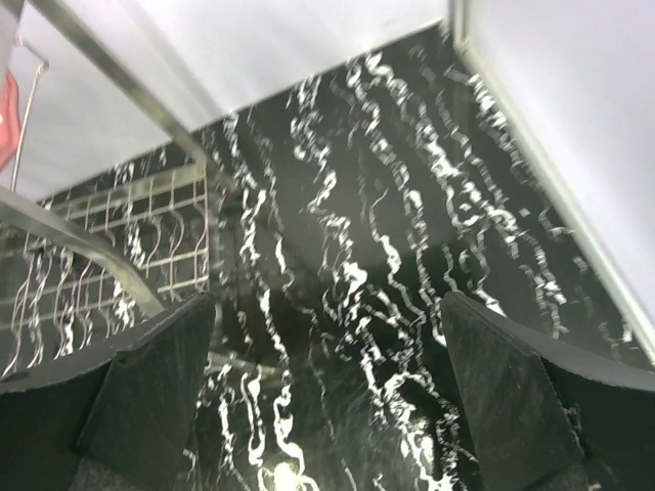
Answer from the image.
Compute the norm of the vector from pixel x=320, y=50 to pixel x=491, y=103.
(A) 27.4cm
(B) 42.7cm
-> A
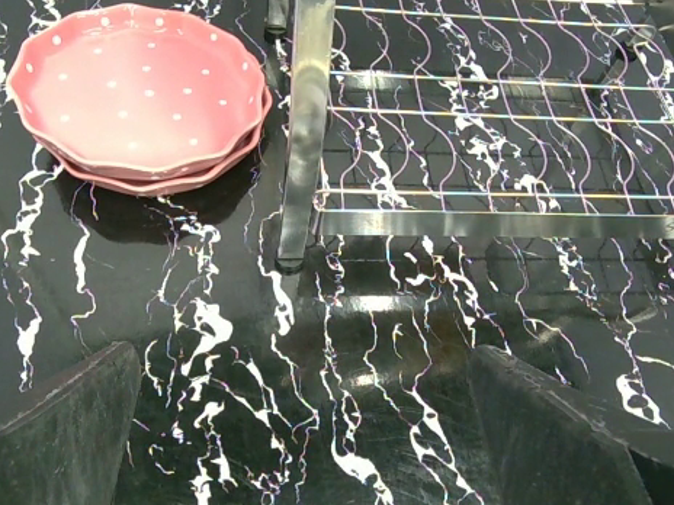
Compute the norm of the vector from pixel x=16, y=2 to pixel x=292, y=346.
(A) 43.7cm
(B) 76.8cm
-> A
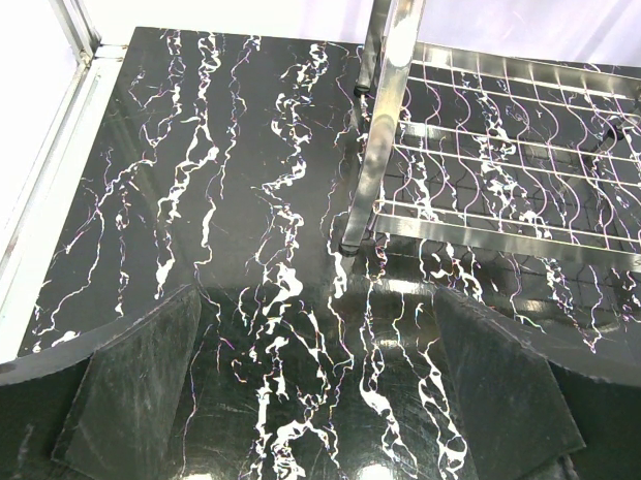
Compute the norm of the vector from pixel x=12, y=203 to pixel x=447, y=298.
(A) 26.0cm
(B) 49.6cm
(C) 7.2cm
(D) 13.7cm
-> B
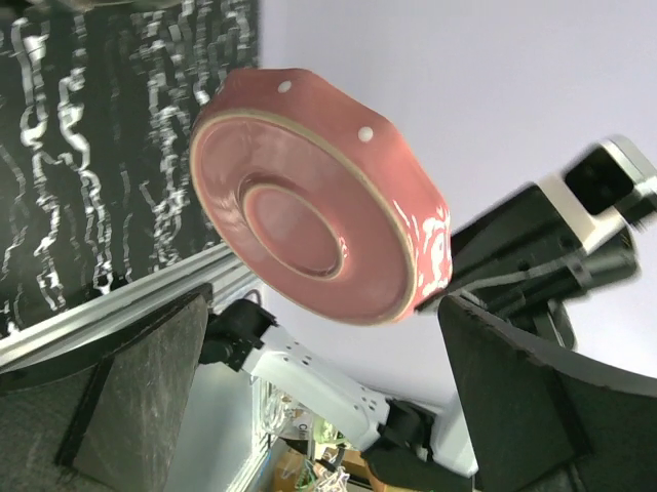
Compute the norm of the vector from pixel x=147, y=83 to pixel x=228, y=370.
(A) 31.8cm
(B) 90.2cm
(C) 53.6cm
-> C
